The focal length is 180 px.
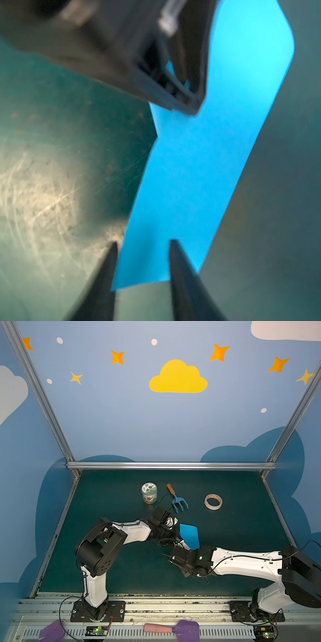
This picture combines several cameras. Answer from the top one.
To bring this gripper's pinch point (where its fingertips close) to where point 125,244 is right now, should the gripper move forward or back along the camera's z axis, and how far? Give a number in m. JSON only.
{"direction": "forward", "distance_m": 0.046}

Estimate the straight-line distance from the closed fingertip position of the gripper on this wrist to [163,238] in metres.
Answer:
0.060

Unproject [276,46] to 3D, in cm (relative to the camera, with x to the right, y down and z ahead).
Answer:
(10.6, -10.0, 17.5)

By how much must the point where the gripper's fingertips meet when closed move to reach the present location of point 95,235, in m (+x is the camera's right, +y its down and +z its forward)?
(-0.039, 0.009, 0.043)

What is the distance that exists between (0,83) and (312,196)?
0.953 feet

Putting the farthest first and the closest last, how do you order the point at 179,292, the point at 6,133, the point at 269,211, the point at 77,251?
the point at 269,211 > the point at 77,251 > the point at 6,133 > the point at 179,292

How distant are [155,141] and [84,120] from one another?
0.058 m

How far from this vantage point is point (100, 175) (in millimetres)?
137

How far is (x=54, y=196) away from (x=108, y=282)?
8.6 cm

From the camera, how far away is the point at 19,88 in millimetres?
115

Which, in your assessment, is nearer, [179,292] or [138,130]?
[179,292]

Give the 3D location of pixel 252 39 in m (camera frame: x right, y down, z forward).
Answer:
(0.081, -0.101, 0.166)

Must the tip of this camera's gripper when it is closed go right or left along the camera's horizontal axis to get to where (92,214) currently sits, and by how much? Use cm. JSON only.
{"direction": "left", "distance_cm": 4.1}

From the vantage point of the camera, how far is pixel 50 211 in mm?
128

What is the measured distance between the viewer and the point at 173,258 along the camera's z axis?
8.4 cm

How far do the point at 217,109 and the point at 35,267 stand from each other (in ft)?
0.608

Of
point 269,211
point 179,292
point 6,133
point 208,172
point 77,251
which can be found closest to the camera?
point 179,292

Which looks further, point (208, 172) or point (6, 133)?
point (208, 172)

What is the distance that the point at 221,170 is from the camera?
0.166 m

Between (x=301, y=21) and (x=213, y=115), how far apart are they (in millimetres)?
133

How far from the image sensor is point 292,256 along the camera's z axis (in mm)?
199

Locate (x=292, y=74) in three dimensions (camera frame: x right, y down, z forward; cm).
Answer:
(12.6, -7.8, 18.6)

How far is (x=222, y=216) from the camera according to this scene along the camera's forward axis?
0.562 feet

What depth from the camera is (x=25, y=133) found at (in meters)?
0.118

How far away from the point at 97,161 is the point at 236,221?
0.440 feet

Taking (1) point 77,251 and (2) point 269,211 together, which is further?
(2) point 269,211

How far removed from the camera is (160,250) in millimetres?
153
